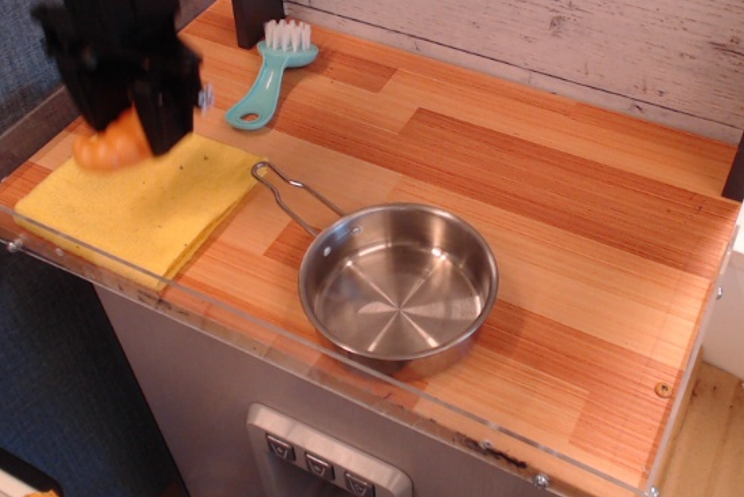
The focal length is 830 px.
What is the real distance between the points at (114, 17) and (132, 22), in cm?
1.2
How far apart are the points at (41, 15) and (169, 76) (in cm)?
7.6
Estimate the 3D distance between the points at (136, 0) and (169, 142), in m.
0.077
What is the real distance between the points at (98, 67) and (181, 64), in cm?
6.3
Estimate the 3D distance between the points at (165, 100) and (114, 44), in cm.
3.5
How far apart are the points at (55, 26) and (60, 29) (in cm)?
0.4
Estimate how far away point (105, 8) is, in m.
0.376
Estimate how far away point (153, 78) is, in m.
0.398
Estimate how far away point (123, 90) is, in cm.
44.8
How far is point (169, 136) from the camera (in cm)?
43.0
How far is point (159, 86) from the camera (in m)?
0.397
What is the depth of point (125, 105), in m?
0.454
